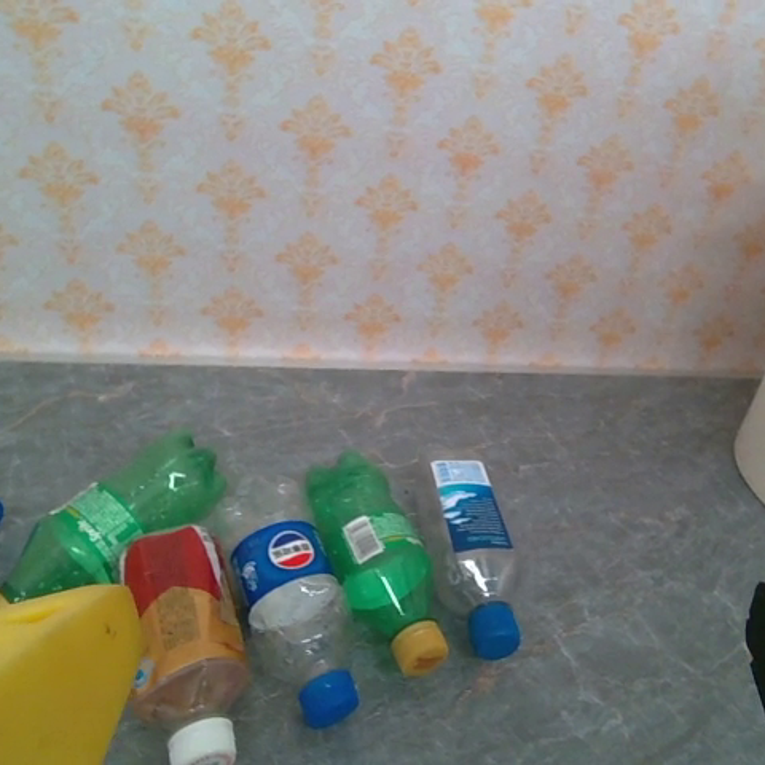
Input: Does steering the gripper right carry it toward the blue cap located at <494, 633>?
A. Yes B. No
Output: A.
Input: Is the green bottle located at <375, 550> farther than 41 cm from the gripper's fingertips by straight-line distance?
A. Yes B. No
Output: B.
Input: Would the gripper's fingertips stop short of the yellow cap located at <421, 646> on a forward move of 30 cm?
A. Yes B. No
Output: B.
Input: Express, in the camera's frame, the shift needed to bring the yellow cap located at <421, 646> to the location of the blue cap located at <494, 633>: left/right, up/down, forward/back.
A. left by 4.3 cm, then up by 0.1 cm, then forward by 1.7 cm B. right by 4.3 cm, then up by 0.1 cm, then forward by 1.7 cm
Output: B.
